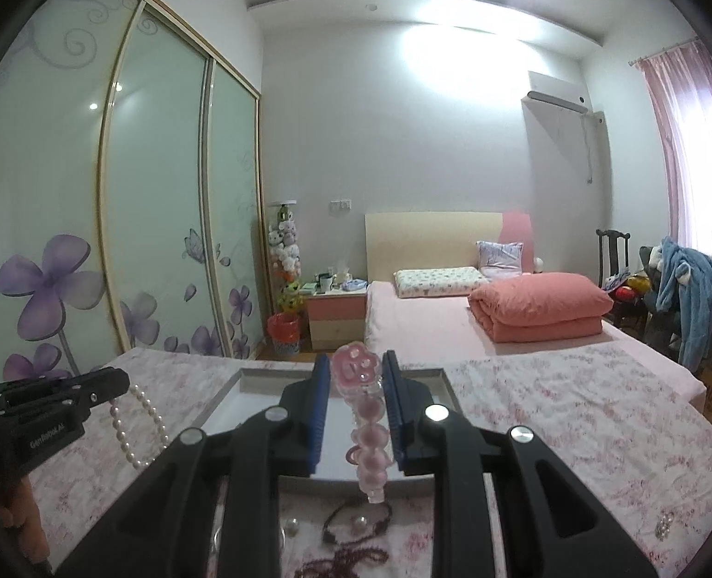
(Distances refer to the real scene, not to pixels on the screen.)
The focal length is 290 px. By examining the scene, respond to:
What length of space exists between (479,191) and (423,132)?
696 mm

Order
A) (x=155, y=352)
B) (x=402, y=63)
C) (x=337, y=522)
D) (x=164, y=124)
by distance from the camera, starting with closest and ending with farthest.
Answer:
(x=337, y=522) → (x=155, y=352) → (x=164, y=124) → (x=402, y=63)

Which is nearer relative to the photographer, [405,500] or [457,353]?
[405,500]

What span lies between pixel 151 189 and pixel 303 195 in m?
1.415

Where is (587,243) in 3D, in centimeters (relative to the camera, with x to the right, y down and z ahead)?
(237.5, -47.3, 217.0)

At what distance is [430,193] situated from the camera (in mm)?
2225

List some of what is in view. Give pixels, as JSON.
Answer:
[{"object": "pink bead bracelet", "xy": [369, 445]}]

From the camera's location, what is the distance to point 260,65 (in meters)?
1.975

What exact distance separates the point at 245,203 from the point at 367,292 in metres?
1.174

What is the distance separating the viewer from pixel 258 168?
2203 mm

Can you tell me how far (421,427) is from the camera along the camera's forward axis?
0.074 meters

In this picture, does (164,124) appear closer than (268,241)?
Yes

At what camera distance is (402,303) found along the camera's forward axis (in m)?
1.818

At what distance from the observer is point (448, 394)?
0.360 meters

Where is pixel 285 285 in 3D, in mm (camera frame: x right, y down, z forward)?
(-580, -25, 2303)

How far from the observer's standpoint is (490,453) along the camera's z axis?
6.2cm

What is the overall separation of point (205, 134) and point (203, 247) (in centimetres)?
71.3

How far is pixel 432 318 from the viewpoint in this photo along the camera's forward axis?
5.037 feet
